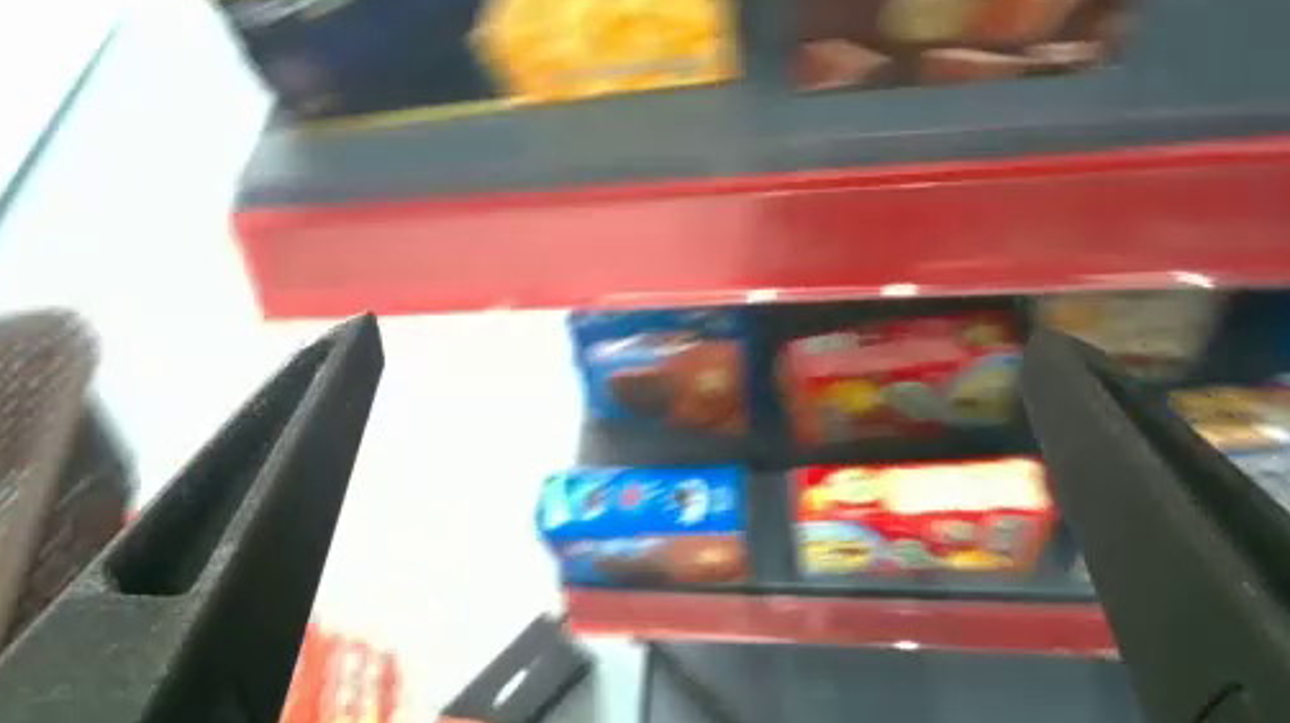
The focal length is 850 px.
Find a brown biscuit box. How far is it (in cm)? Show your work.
Position in the image: (932, 3)
Edges: (796, 7), (1124, 7)
Apparent size = 1124 - 796 = 328 px
Physical size: about 7.7 cm
Depth = focal length * physical size / apparent size = 850 * 7.7 / 328 = 20.0 cm
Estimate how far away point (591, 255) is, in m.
0.245
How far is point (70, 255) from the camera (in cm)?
161.9
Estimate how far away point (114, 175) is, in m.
1.717
